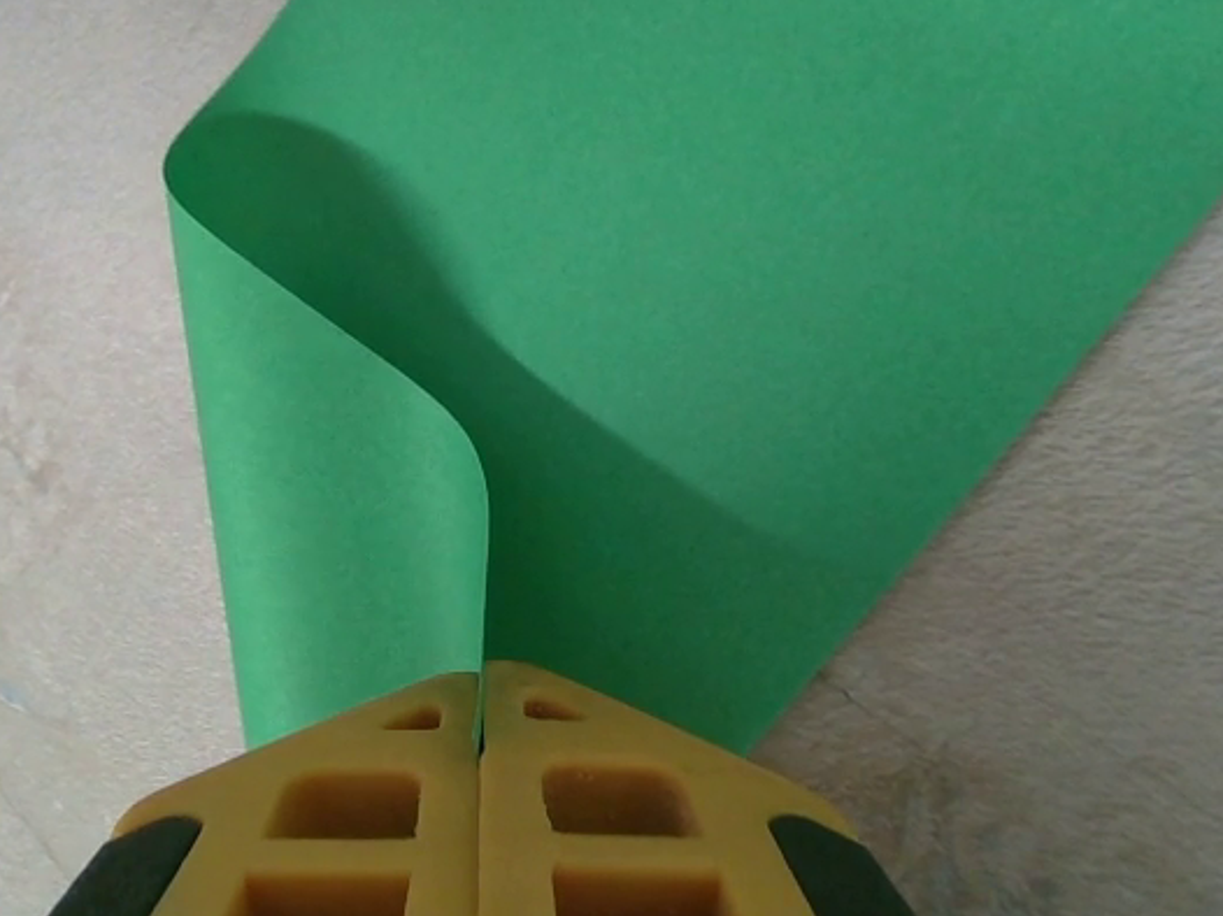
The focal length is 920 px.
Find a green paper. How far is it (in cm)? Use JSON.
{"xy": [721, 170], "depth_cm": 9.0}
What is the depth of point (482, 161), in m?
0.104
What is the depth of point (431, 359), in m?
0.109
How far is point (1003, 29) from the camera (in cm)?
7.7
